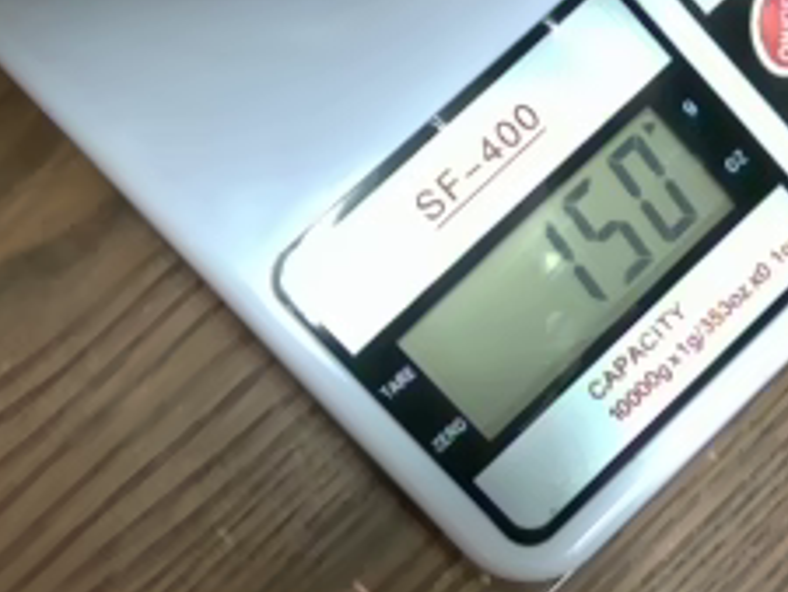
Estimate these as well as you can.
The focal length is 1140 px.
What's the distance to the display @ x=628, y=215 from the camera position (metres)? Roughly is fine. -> 0.17 m
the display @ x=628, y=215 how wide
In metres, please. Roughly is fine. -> 0.02 m
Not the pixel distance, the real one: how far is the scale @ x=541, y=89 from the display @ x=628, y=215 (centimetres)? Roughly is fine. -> 2 cm
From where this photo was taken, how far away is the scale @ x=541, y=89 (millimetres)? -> 166 mm
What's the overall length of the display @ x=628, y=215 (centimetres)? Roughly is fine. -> 5 cm
